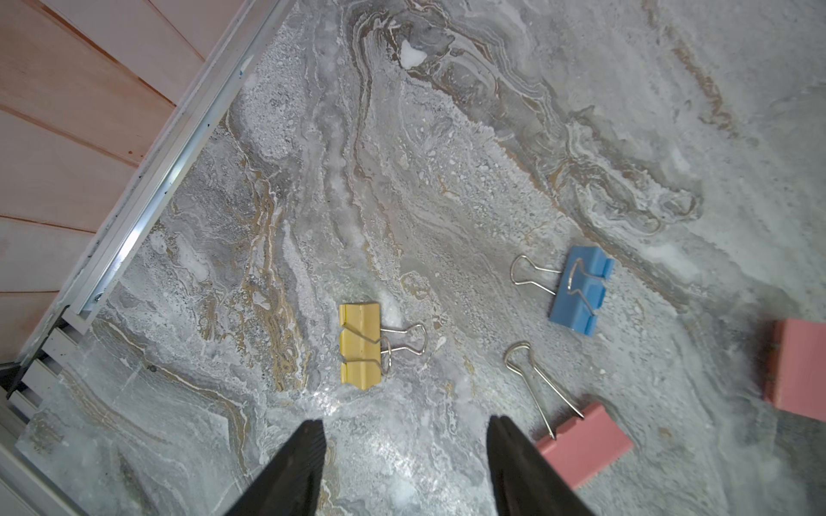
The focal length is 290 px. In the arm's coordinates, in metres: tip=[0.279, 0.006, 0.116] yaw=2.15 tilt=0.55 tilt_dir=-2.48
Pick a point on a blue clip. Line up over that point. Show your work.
Blue clip: pixel (581, 295)
Going straight down, the gripper lands at: (413, 354)
Offset right in the picture ≈ 0.105 m
Offset up in the picture ≈ 0.038 m
Picture right, in the arm's axes = (cos(yaw), sin(yaw)) = (cos(2.15), sin(2.15)) = (-0.547, 0.837)
Picture up, in the arm's axes = (-sin(yaw), cos(yaw)) = (-0.837, -0.547)
Move = offset right · picture right + offset up · picture up = 0.105 · (-0.547, 0.837) + 0.038 · (-0.837, -0.547) = (-0.089, 0.067) m
New position = tip + move = (0.279, 0.006) + (-0.089, 0.067) = (0.190, 0.073) m
Length of the move = √((-0.089)² + 0.067²) = 0.111 m
Lined up before the move (within 0.02 m)? 0.111 ≥ 0.02, so no
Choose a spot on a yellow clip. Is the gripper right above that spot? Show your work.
Yellow clip: pixel (359, 344)
Going straight down, the gripper lands at: (413, 354)
Offset right in the picture ≈ -0.033 m
Offset up in the picture ≈ 0.010 m
Picture right, in the arm's axes = (cos(yaw), sin(yaw)) = (cos(2.15), sin(2.15)) = (-0.547, 0.837)
Picture up, in the arm's axes = (-sin(yaw), cos(yaw)) = (-0.837, -0.547)
Move = offset right · picture right + offset up · picture up = -0.033 · (-0.547, 0.837) + 0.010 · (-0.837, -0.547) = (0.010, -0.033) m
New position = tip + move = (0.279, 0.006) + (0.010, -0.033) = (0.289, -0.027) m
Length of the move = √(0.010² + (-0.033)²) = 0.034 m
Lined up (within 0.02 m)? 0.034 ≥ 0.02, so no
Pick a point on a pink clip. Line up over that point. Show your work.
Pink clip: pixel (585, 442)
Going straight down, the gripper lands at: (413, 354)
Offset right in the picture ≈ 0.106 m
Offset up in the picture ≈ -0.045 m
Picture right, in the arm's axes = (cos(yaw), sin(yaw)) = (cos(2.15), sin(2.15)) = (-0.547, 0.837)
Picture up, in the arm's axes = (-sin(yaw), cos(yaw)) = (-0.837, -0.547)
Move = offset right · picture right + offset up · picture up = 0.106 · (-0.547, 0.837) + (-0.045) · (-0.837, -0.547) = (-0.020, 0.113) m
New position = tip + move = (0.279, 0.006) + (-0.020, 0.113) = (0.259, 0.119) m
Length of the move = √((-0.020)² + 0.113²) = 0.115 m
Lined up before the move (within 0.02 m)? 0.115 ≥ 0.02, so no
